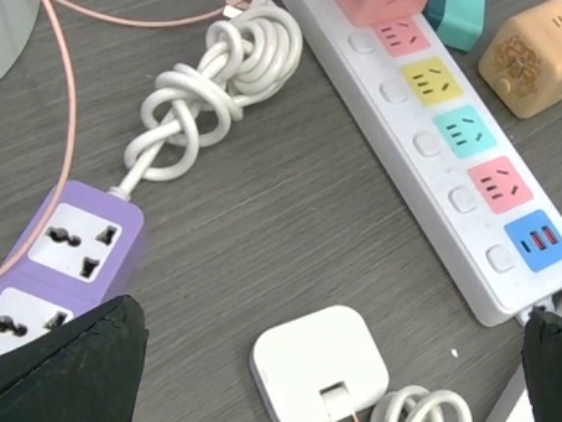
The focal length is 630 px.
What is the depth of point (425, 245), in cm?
39.7
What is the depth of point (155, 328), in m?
0.332
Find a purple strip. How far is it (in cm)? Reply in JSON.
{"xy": [41, 277], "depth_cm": 29.8}
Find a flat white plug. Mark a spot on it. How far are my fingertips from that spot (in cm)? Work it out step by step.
Where the fingertips would meet: at (333, 321), depth ≈ 14.9 cm
Flat white plug: at (319, 365), depth ≈ 33.0 cm
Forward = object depth − fingertip depth = 33.0 − 14.9 = 18.1 cm
Right of the fingertips ≈ -1.1 cm
Down from the fingertips ≈ 4.5 cm
Total distance = √(forward² + right² + down²) = √(18.1² + (-1.1)² + 4.5²) = 18.7 cm
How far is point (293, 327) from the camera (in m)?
0.335
